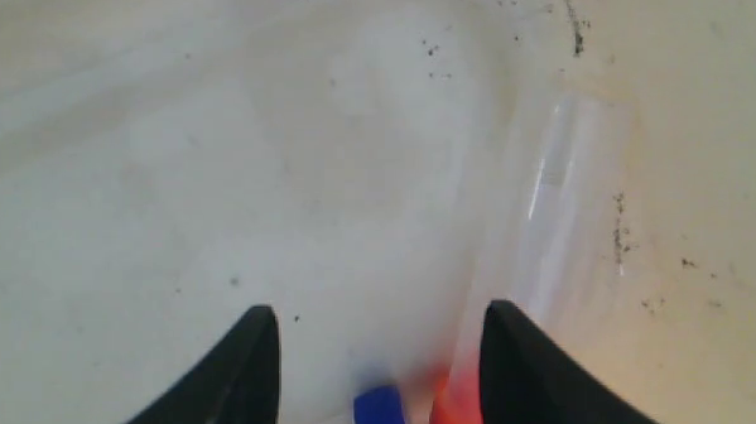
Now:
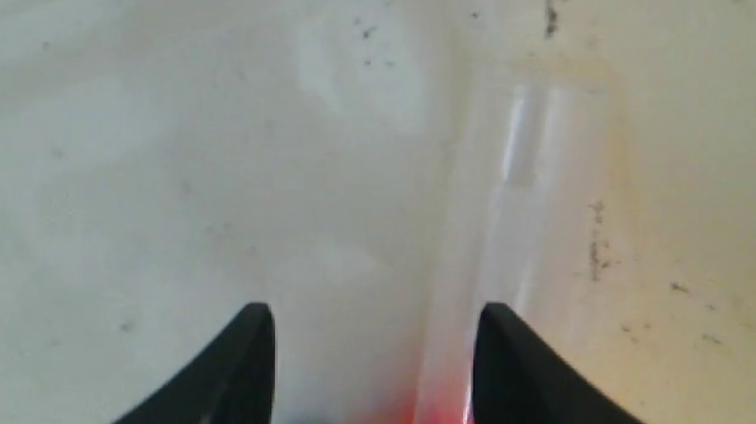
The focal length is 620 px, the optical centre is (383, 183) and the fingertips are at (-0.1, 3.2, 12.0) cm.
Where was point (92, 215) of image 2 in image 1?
[212, 188]
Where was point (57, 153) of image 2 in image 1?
[189, 138]
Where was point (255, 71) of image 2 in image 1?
[342, 80]
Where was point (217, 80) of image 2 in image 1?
[311, 87]
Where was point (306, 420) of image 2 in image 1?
[370, 367]
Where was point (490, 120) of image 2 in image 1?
[528, 123]
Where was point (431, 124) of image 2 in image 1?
[480, 126]
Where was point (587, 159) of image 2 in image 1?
[605, 159]
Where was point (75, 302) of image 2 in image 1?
[195, 258]
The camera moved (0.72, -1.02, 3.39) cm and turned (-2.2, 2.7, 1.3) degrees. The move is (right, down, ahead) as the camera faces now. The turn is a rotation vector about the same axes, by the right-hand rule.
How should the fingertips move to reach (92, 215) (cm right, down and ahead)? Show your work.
Same point in image 1: (212, 188)
Lens distortion: small
With the camera's turn undone = (212, 188) rotated by (2.2, -2.7, -1.3) degrees = (180, 168)
Disparity in x = 180 - 92 = 88 px
Pixels from centre = 180 - 383 = -203 px
Depth = (focal length * move right - pixels from centre * move ahead) / disparity = (620 * 0.72 - (-203) * 3.39) / 88 = (446.4 - (-688.17)) / 88 = 1134.57 / 88 = 12.9 cm
Right of the camera = (x - centre x) * depth / focal length = (92 - 383) * 12.9 / 620 = -6.1 cm
Down from the camera = (y - centre y) * depth / focal length = (215 - 183) * 12.9 / 620 = 0.7 cm
From the fingertips = (right, down, depth) - fingertips = (-6.1, 0.7, 12.9) - (-0.1, 3.2, 12.0) = (-6.0, -2.5, 0.9) cm
If I closed now, would that point be between the fingertips? no
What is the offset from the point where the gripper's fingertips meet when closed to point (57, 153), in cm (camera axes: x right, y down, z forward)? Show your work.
Same point in image 1: (189, 138)
Lens distortion: small
With the camera's turn undone = (189, 138) rotated by (2.2, -2.7, -1.3) degrees = (154, 118)
Disparity in x = 154 - 57 = 97 px
Pixels from centre = 154 - 383 = -229 px
Depth = (focal length * move right - pixels from centre * move ahead) / disparity = (620 * 0.72 - (-229) * 3.39) / 97 = (446.4 - (-776.31)) / 97 = 1222.71 / 97 = 12.6 cm
Right of the camera = (x - centre x) * depth / focal length = (57 - 383) * 12.6 / 620 = -6.6 cm
Down from the camera = (y - centre y) * depth / focal length = (153 - 183) * 12.6 / 620 = -0.6 cm
From the fingertips = (right, down, depth) - fingertips = (-6.6, -0.6, 12.6) - (-0.1, 3.2, 12.0) = (-6.5, -3.8, 0.6) cm
If I closed now, would that point be between the fingertips? no
